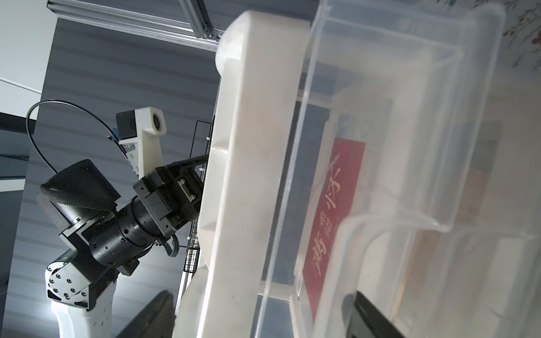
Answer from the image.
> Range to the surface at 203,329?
12.3 centimeters
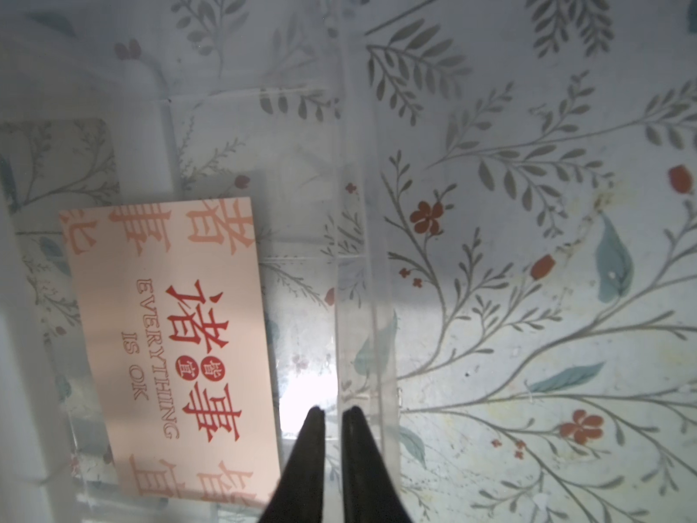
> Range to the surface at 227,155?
12.4 centimeters
